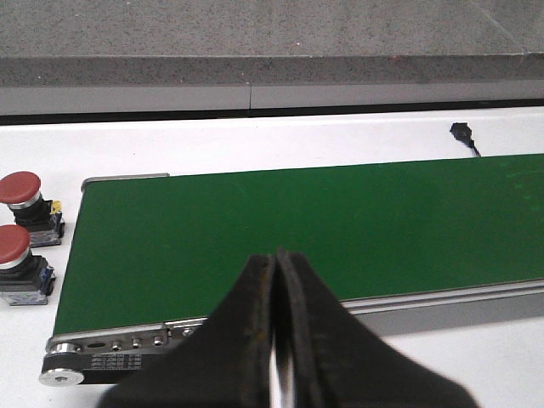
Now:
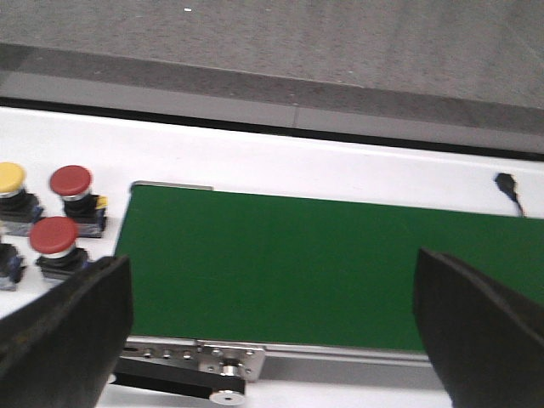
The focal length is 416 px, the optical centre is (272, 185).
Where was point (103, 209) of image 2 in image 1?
[58, 214]
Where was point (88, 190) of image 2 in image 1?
[38, 196]
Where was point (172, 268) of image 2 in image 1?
[134, 258]
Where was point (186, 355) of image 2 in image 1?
[156, 341]
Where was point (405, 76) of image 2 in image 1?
[353, 41]
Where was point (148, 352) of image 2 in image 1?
[115, 344]
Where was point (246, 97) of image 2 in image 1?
[196, 82]
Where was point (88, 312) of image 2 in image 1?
on the gripper
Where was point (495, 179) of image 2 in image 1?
[450, 130]
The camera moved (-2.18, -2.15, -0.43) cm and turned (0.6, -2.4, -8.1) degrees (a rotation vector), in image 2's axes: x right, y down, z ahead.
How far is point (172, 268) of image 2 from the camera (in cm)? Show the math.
Same point in image 1: (134, 258)
Lens distortion: small
Without the rotation = (134, 258) rotated by (-0.6, 2.4, 8.1) degrees = (144, 243)
Shift in x = 144 - 172 = -28 px
Pixels from centre = 144 - 272 = -128 px
Depth = (focal length · move right - pixels from centre · move ahead) / shift = (416 · (-2.18) - (-128) · (-0.43)) / (-28) = (-906.88 - 55.04) / (-28) = -961.92 / (-28) = 34.4 cm
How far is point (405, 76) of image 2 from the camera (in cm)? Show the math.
Same point in image 1: (353, 41)
Lens distortion: small
Without the rotation = (353, 41) rotated by (-0.6, 2.4, 8.1) degrees = (390, 59)
Shift in y = 59 - 76 = -17 px
Pixels from centre = 59 - 185 = -126 px
Depth = (focal length · move down - pixels from centre · move ahead) / shift = (416 · (-2.15) - (-126) · (-0.43)) / (-17) = (-894.4 - 54.18) / (-17) = -948.58 / (-17) = 55.8 cm
